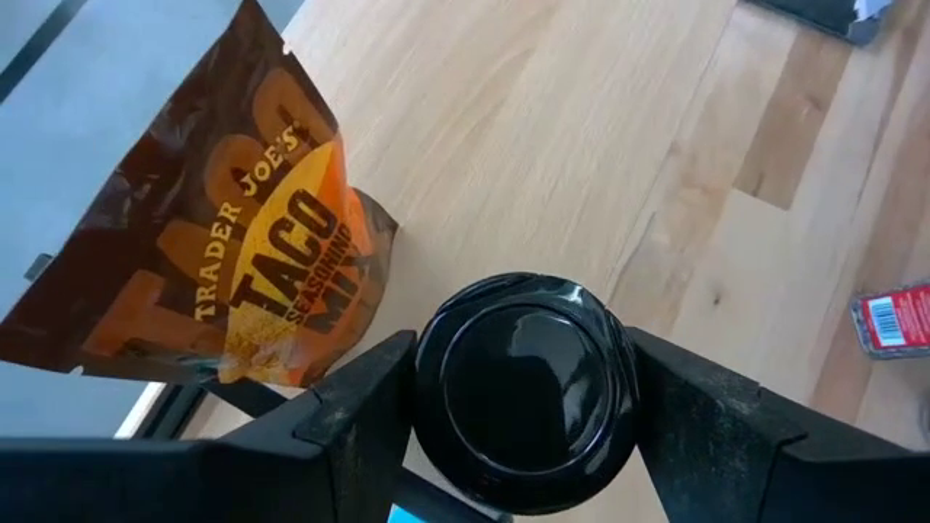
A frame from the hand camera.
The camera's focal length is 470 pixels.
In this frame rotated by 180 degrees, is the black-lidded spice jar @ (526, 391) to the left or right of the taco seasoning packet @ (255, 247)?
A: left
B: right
A
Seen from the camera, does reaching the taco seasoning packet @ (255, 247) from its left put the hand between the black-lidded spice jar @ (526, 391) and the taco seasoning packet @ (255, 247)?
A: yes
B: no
B
